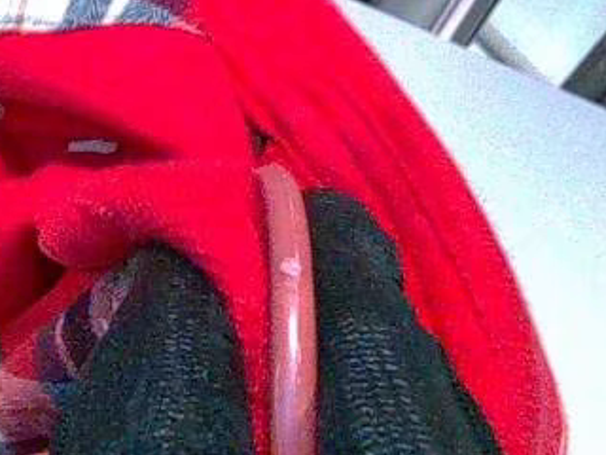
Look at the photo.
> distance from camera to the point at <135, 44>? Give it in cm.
11.1 centimeters.
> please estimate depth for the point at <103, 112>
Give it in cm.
10.8 centimeters.
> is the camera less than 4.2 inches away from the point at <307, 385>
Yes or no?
Yes.
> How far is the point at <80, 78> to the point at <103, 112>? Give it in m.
0.007 meters.
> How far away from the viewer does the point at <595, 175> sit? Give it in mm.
557 millimeters.
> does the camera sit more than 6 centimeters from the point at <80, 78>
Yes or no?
Yes.
